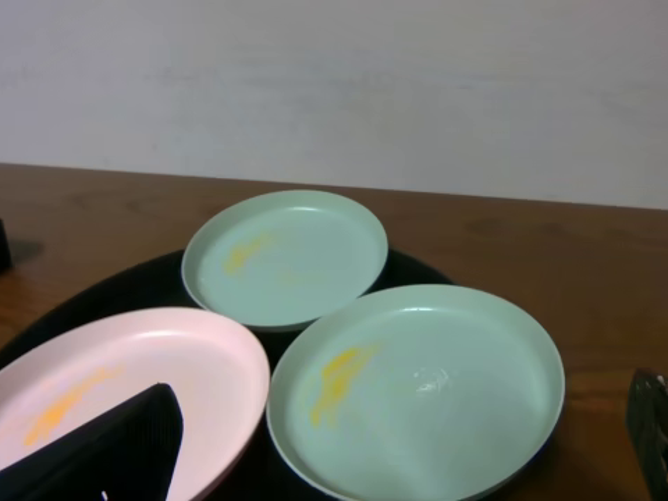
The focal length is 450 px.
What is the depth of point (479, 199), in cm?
58.7
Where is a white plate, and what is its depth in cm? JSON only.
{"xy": [103, 390], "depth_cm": 30.4}
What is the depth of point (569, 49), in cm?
48.0
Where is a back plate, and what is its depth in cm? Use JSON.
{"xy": [285, 258], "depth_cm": 42.4}
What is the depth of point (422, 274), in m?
0.40
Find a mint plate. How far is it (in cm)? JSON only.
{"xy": [418, 390], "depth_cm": 30.0}
